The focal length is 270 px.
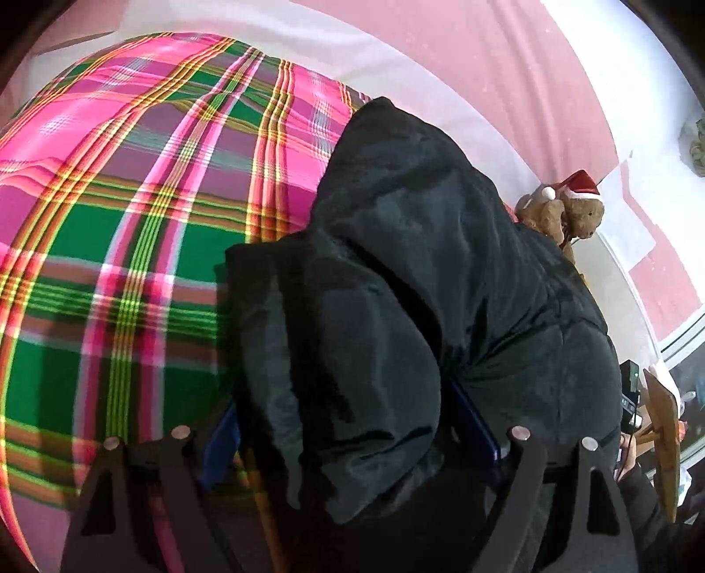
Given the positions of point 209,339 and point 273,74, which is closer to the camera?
point 209,339

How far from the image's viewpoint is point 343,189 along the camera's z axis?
10.0cm

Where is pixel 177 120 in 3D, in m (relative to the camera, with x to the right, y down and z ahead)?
(-0.143, -0.153, 0.154)

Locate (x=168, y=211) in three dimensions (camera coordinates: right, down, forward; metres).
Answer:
(-0.100, -0.051, 0.120)

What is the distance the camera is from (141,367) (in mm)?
80

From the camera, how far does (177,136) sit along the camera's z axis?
0.485 feet

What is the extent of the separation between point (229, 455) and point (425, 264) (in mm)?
97

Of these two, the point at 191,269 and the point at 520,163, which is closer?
the point at 191,269

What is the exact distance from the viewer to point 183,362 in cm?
9.2

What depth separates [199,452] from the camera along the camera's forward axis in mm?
60

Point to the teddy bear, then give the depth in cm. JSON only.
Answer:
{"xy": [569, 212], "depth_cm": 70.4}

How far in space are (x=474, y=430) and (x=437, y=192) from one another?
9.4 cm

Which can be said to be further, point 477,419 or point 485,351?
point 485,351

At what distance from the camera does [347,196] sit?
0.099 metres

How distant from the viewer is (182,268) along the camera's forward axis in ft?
0.367

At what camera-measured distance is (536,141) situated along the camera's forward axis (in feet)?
2.042

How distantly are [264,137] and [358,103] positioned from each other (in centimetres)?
34.8

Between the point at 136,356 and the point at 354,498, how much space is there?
95 millimetres
